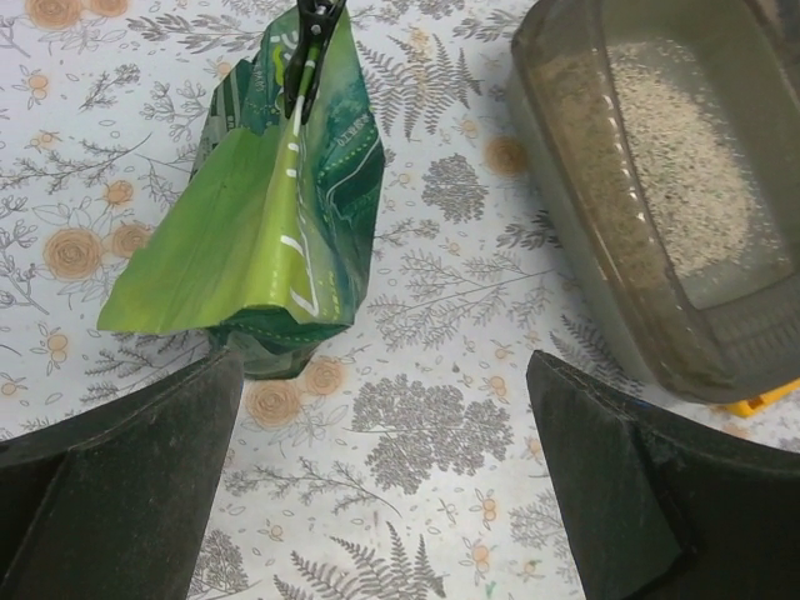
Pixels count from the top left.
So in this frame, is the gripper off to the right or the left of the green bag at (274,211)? Right.
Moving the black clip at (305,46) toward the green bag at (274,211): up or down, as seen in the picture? Down.
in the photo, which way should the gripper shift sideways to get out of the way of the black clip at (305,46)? Right.
